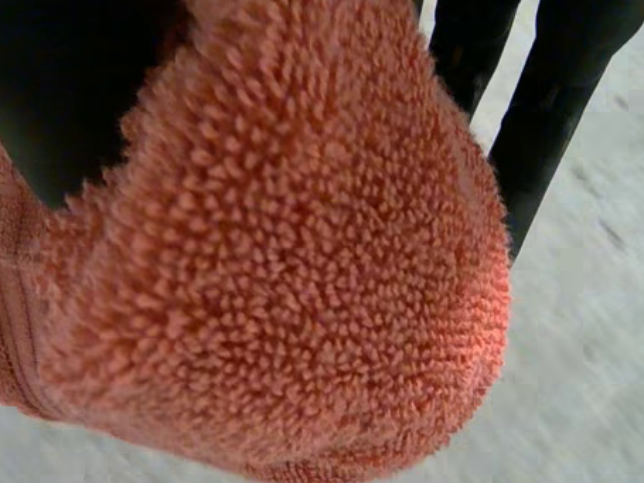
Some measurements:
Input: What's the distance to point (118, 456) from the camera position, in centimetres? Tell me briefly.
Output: About 45.4 cm from the camera.
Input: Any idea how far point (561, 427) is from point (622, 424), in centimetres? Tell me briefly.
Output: ~6.4 cm
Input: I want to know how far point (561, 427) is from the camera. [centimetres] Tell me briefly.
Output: Maybe 52.5 cm.
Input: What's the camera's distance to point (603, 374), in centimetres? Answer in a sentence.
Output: That's 55.3 cm.
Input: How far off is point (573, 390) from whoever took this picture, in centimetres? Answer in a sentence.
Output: It's 54.1 cm away.
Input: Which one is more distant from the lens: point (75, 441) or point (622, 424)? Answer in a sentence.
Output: Point (622, 424) is the farther one.
